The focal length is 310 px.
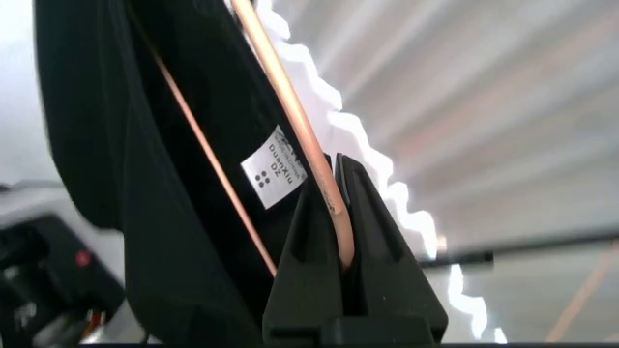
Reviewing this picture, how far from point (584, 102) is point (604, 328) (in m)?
0.813

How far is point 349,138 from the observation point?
1475mm

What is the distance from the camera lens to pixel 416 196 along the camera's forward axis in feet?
4.599

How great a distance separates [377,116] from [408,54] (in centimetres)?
30.6

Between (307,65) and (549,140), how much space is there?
101.5 centimetres

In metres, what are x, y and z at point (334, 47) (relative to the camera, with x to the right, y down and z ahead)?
(0.115, -0.549, 1.357)

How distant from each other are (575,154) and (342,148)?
0.815 m

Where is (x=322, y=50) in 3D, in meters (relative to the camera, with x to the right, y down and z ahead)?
(0.068, -0.559, 1.415)

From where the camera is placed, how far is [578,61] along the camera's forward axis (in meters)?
0.791

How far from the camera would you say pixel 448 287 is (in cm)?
144.4

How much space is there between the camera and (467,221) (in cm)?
128.0

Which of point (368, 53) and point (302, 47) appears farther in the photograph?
point (302, 47)

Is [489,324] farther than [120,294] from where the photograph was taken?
Yes

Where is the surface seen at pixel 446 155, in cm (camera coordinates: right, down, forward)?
(53.4, -7.4, 120.4)

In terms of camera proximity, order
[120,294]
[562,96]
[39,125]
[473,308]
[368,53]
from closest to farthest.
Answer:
[120,294] < [562,96] < [39,125] < [368,53] < [473,308]

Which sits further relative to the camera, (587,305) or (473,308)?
(473,308)

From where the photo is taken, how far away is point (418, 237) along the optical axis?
143.7cm

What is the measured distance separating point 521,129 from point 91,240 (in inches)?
48.56

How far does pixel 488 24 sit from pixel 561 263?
847mm

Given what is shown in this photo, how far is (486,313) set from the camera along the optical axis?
4.741ft

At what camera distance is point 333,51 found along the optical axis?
1.371 m

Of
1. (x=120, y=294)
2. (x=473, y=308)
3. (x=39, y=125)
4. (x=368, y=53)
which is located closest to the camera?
(x=120, y=294)

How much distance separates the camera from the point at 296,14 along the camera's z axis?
1.377 m
